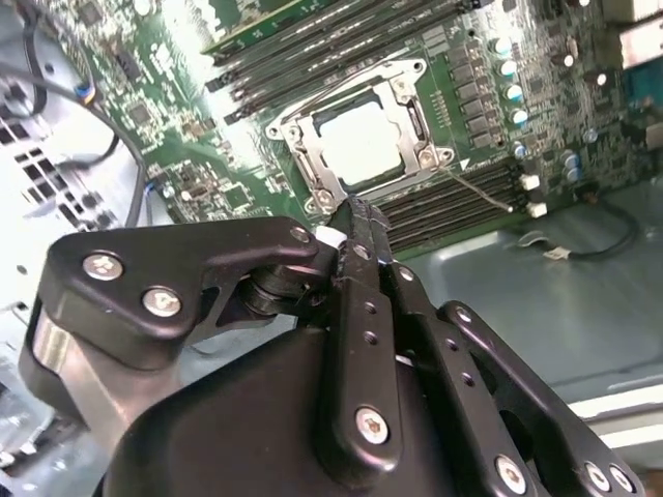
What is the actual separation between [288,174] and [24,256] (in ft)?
0.514

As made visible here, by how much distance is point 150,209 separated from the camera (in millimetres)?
309

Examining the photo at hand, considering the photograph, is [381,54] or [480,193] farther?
[480,193]

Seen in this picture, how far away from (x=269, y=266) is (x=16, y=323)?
230 mm

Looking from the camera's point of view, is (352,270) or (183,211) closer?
(352,270)

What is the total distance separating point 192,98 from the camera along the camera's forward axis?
252 mm

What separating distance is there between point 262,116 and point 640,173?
23.7cm

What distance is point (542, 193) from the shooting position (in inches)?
9.72

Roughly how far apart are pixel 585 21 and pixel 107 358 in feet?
0.871

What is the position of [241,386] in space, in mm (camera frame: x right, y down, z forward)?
(-14, 23, 66)

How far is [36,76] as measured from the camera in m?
0.243

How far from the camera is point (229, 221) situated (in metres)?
0.100

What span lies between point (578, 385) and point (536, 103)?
0.159 meters

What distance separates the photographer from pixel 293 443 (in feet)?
0.201

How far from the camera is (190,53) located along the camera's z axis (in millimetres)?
239

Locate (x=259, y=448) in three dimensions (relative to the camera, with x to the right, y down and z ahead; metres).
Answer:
(-0.010, 0.029, 0.058)

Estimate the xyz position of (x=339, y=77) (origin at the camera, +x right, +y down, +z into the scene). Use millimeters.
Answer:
(6, -98, 237)

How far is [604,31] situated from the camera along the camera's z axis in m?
0.213

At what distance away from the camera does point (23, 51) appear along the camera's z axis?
24.1 centimetres

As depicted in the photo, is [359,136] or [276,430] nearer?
[276,430]

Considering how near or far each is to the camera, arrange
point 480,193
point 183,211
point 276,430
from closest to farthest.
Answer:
1. point 276,430
2. point 480,193
3. point 183,211

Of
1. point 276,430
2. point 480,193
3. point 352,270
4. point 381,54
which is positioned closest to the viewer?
point 276,430
